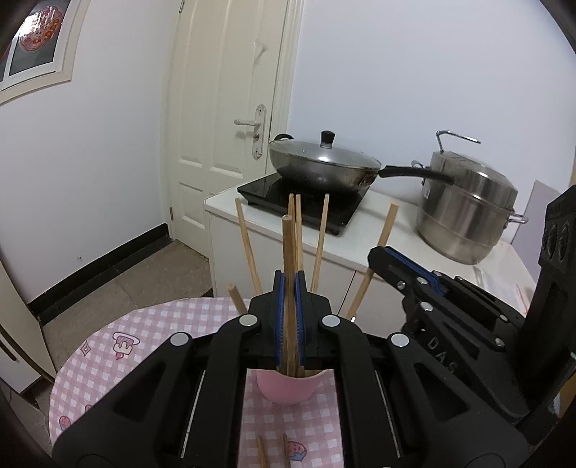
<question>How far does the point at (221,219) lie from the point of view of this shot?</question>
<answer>I'd estimate 20.6 inches.</answer>
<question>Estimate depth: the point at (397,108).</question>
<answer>Its depth is about 25.4 inches.</answer>
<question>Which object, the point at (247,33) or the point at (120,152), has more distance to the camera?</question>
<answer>The farther one is the point at (120,152).</answer>
